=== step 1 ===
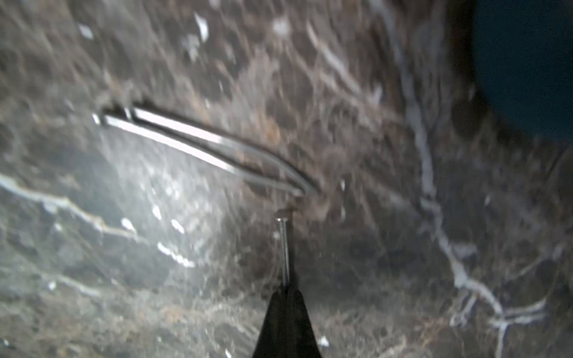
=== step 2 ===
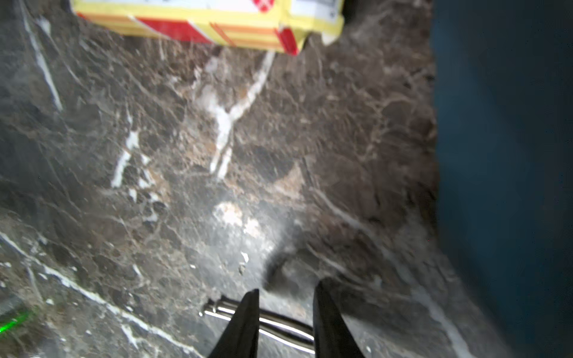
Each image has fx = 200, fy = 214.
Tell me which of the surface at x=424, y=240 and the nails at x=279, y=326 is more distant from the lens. The nails at x=279, y=326.
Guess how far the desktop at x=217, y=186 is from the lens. About 4.0 inches.
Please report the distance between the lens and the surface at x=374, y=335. About 3.6 inches.
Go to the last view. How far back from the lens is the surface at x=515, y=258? About 2.6 inches.
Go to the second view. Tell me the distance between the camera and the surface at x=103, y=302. About 5.9 inches.
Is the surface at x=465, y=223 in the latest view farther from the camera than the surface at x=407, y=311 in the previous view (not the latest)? No.
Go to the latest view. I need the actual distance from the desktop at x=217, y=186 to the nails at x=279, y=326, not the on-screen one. About 3.0 inches.
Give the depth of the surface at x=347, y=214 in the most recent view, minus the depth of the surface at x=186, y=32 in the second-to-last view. 0.8 inches.
